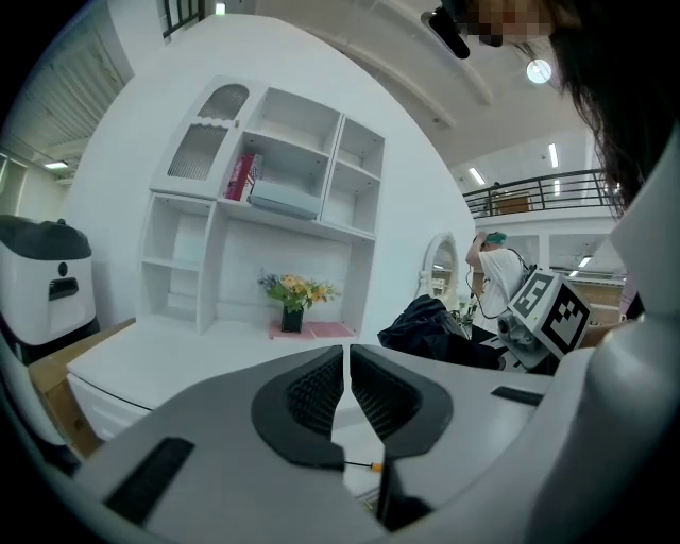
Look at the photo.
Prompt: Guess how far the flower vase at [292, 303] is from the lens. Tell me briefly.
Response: Roughly 61 cm from the viewpoint.

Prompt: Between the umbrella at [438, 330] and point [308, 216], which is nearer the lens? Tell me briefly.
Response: It looks like the umbrella at [438, 330] is nearer.

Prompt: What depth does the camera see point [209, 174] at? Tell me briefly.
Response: The camera is 43 cm from point [209, 174].

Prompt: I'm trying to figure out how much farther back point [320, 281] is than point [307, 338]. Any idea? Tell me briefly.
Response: That's about 23 cm.

